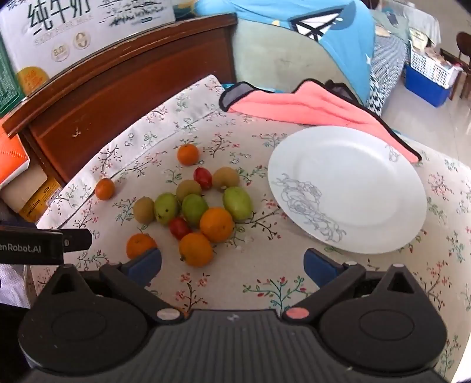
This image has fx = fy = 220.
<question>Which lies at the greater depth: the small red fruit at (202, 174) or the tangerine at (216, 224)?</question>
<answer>small red fruit</answer>
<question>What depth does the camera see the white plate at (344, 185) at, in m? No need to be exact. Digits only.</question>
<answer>0.23</answer>
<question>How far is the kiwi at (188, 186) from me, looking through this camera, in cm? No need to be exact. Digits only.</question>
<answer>23</answer>
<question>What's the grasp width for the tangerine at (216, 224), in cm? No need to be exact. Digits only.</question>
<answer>3</answer>
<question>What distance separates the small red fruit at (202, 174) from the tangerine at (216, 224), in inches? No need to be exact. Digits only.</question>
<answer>3</answer>
